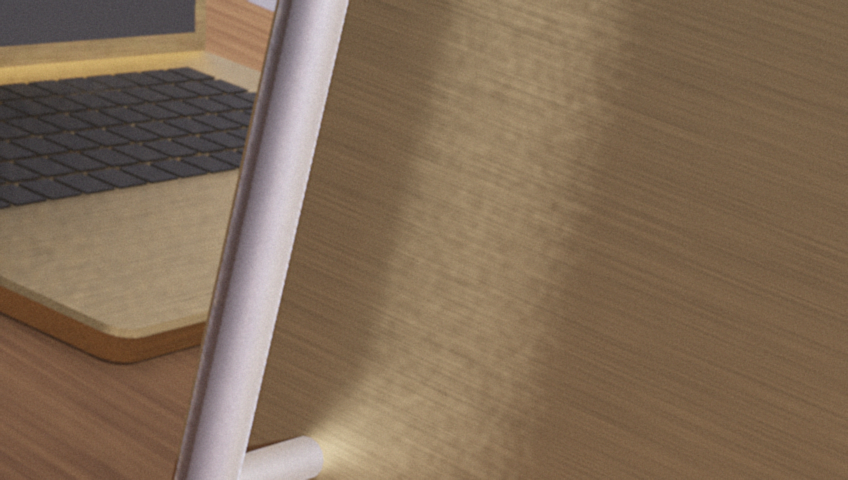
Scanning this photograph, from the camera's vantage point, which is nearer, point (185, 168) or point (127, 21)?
point (185, 168)

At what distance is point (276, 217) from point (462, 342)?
44 mm

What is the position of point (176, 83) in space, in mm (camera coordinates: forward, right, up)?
(991, -110, 69)

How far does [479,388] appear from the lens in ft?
1.29

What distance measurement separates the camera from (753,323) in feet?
1.19

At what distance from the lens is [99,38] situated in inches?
39.28

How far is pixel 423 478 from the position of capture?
40.2 cm

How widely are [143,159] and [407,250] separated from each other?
0.47m

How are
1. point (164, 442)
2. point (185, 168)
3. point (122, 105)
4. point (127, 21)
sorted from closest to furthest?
point (164, 442) < point (185, 168) < point (122, 105) < point (127, 21)

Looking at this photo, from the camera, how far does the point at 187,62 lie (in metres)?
1.03

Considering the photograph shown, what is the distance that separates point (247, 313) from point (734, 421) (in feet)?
0.27

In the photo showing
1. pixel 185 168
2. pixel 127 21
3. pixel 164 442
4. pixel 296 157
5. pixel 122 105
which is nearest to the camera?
pixel 296 157

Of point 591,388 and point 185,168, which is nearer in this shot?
point 591,388

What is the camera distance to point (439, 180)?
39.4cm

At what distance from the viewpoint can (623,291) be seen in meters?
0.38

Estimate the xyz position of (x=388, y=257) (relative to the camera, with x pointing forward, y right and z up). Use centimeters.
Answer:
(40.1, -0.6, -0.3)

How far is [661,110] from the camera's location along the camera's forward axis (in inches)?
14.49

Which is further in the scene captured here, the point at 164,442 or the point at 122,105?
the point at 122,105

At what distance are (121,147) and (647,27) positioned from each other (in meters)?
0.52

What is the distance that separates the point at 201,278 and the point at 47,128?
0.16m

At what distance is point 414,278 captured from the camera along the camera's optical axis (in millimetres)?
399

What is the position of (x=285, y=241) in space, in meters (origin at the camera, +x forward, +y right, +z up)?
(0.375, -0.023, 0.000)
